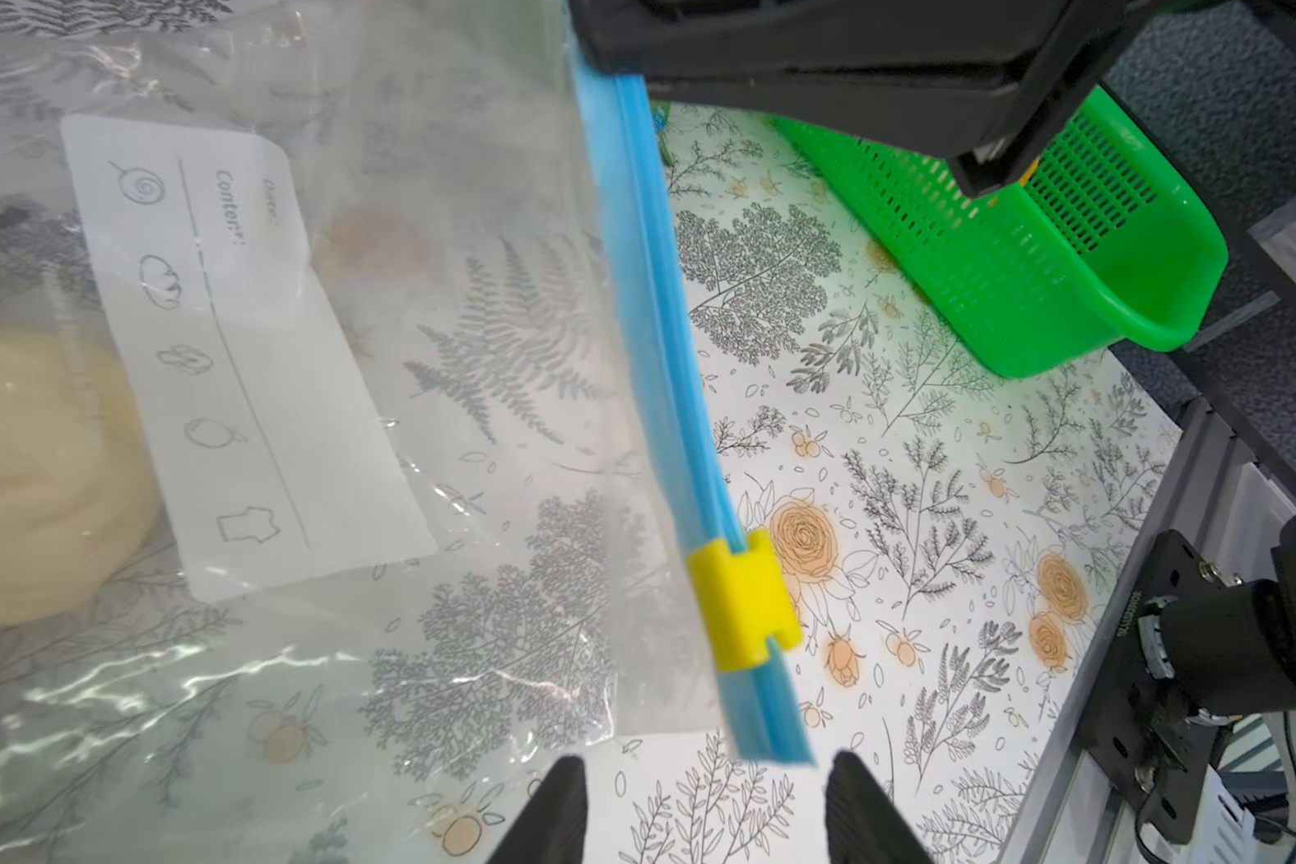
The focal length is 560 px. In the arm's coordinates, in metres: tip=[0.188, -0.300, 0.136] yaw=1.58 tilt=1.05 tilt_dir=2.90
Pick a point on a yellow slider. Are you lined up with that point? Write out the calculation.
Yellow slider: at (743, 600)
Going straight down, the gripper lands at: (562, 796)
Gap right in the image ~ -0.002 m
Gap up in the image ~ 0.023 m
Image right, in the arm's axes = (cos(yaw), sin(yaw)) = (cos(1.58), sin(1.58)) = (-0.009, 1.000)
Image up, in the arm's axes = (-sin(yaw), cos(yaw)) = (-1.000, -0.009)
Move = gap right * image right + gap up * image up = -0.002 * (-0.009, 1.000) + 0.023 * (-1.000, -0.009) = (-0.023, -0.002) m
New position = tip + move = (0.188, -0.300) + (-0.023, -0.002) = (0.165, -0.302) m
Distance to move = sqrt((-0.023)**2 + (-0.002)**2) = 0.023 m
Lined up (within 0.02 m)? 0.023 >= 0.02, so no
